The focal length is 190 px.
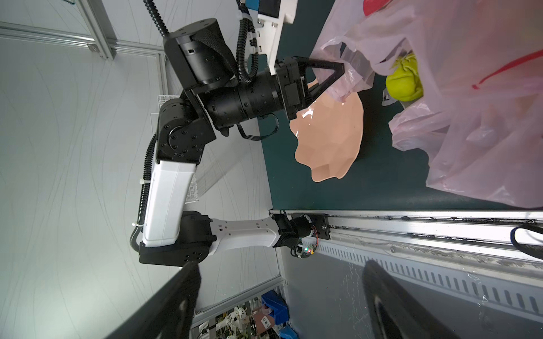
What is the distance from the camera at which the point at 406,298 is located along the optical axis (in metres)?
0.067

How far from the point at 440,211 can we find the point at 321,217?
28.7 centimetres

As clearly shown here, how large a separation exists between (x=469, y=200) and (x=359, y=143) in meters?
0.185

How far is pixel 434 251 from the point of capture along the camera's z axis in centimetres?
32.3

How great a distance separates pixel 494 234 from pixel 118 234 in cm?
96.9

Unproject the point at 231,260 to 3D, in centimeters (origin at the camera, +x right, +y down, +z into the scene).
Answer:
(-17.5, 36.6, 80.0)

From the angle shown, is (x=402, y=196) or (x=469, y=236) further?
(x=402, y=196)

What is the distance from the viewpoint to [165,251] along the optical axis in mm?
356

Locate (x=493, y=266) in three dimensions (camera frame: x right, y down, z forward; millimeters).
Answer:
(306, 129, 263)

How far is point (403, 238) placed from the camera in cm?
36.4

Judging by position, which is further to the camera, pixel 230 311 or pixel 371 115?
pixel 230 311

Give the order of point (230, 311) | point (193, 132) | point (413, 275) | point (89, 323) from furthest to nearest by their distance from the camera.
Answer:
point (230, 311) → point (89, 323) → point (413, 275) → point (193, 132)

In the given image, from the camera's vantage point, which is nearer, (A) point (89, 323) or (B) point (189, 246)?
(B) point (189, 246)

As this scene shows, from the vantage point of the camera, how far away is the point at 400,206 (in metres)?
0.366

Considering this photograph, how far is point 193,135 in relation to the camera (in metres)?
0.276

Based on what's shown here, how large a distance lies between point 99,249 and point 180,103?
2.303 ft

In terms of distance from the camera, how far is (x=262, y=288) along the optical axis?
826 mm

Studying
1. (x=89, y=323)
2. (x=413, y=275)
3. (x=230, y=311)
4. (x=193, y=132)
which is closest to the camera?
(x=193, y=132)

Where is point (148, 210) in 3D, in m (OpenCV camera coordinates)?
(-0.208, 0.068, 0.319)

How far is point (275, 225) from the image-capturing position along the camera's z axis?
0.552m

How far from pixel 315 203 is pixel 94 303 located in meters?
0.796

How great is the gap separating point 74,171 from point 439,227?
102.9cm

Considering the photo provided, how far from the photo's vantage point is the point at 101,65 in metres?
0.731
